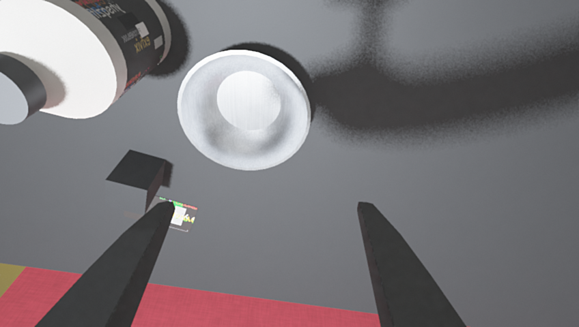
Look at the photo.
the block at [134, 182] range from camera: 28.6 cm.
point-to-point distance the bottle at [76, 54]–the spot at pixel [342, 187]: 28.0 cm.
distance camera to the bottle at [76, 54]: 15.1 cm.
range to the bowl at [244, 110]: 28.5 cm.
the spot at pixel [400, 11] range from camera: 23.8 cm.
